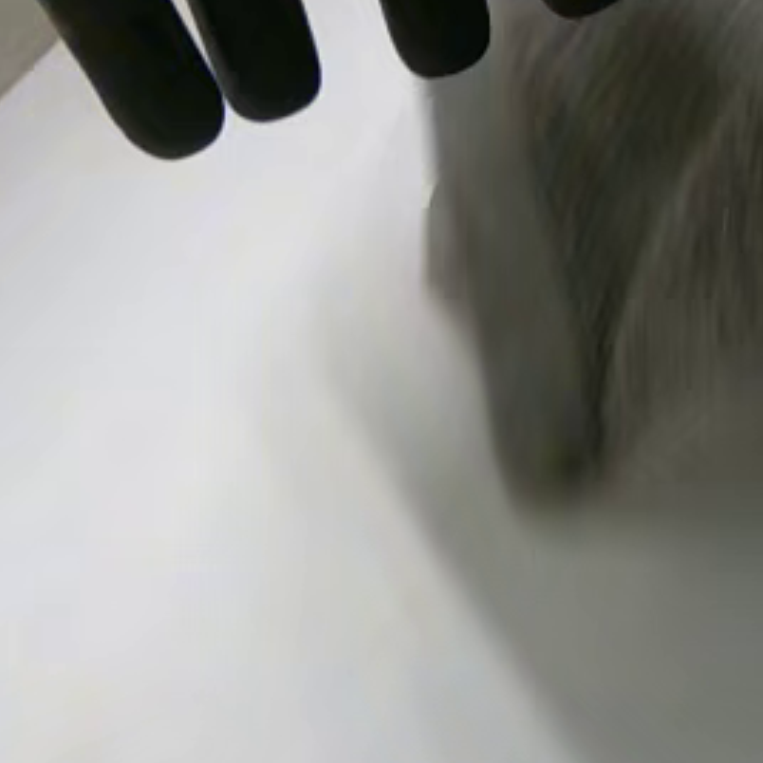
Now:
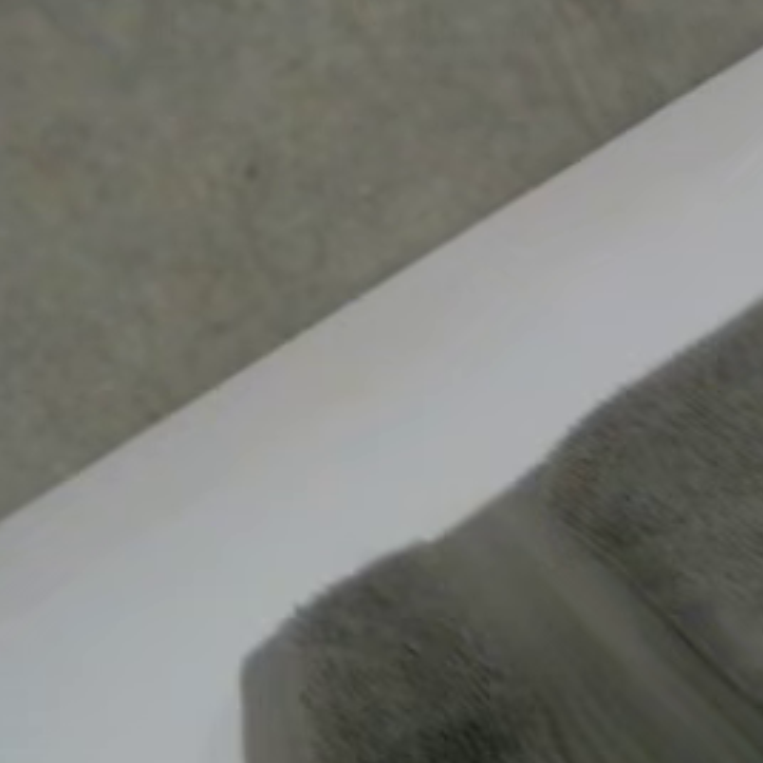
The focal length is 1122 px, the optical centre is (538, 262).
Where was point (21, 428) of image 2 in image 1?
out of view
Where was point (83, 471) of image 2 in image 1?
[32, 67]
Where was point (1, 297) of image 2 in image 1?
out of view
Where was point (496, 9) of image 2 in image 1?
out of view
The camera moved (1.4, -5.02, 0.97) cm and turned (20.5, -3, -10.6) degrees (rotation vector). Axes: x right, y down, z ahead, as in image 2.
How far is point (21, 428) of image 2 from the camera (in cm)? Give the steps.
Same point in image 1: out of view, so can't triangulate
Depth by eye: about 64.8 cm
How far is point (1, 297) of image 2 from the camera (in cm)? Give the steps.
Same point in image 1: out of view, so can't triangulate
Depth by eye: about 63.2 cm
